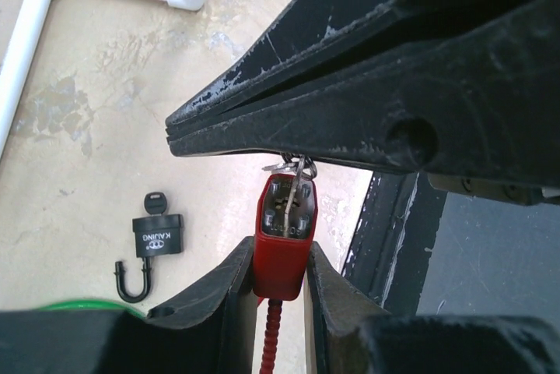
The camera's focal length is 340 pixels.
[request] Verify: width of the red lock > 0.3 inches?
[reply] Yes.
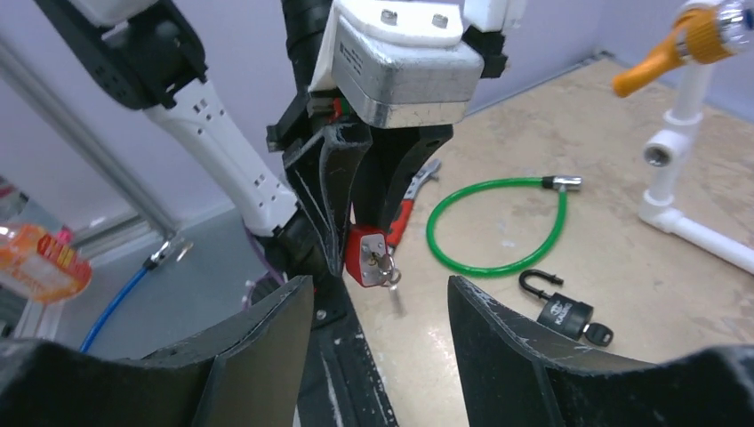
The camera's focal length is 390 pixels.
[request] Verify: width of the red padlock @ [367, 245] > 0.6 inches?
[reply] Yes.
